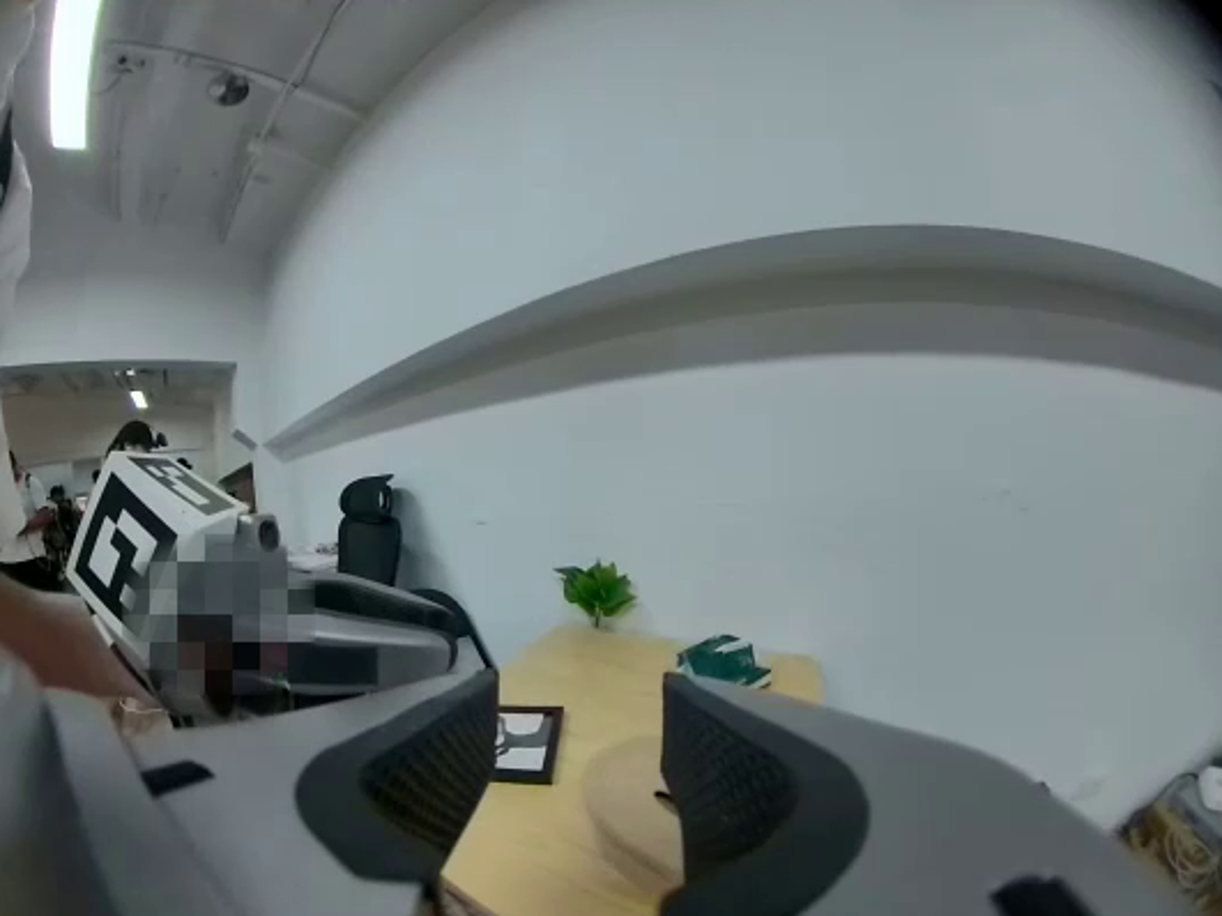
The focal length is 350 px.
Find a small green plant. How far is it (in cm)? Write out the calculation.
Position in the image: (597, 590)
Opposite edges: (570, 602), (618, 574)
Apparent size = sqrt((618 - 570)^2 + (602 - 574)^2) = 56 px
Actual size: about 13.3 cm
Depth = focal length * actual size / apparent size = 350 * 13.3 / 56 = 83.1 cm
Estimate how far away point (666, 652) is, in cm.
71.9
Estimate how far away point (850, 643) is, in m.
0.560
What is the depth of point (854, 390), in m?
0.515
